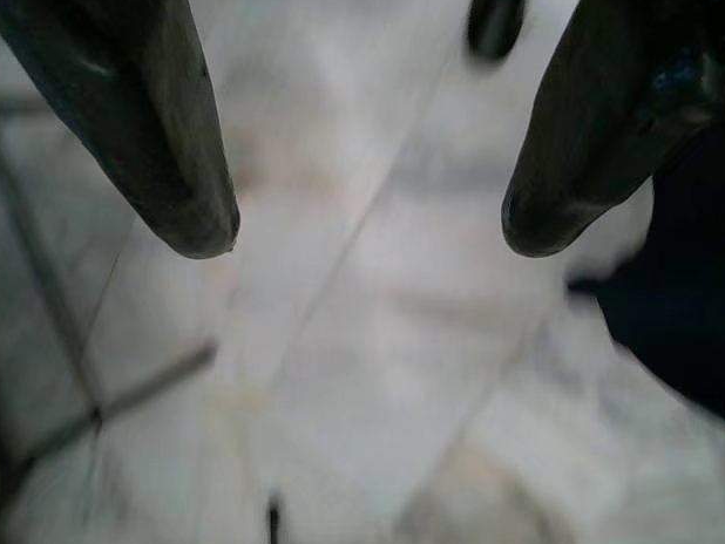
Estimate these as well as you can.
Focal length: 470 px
the spot at pixel (221, 481) distance to camera: 851 millimeters
direct distance the spot at pixel (514, 311)–the spot at pixel (452, 451): 268 millimeters
the spot at pixel (198, 338) distance from lens: 802 millimeters
the spot at pixel (514, 311) distance to camera: 716 millimeters
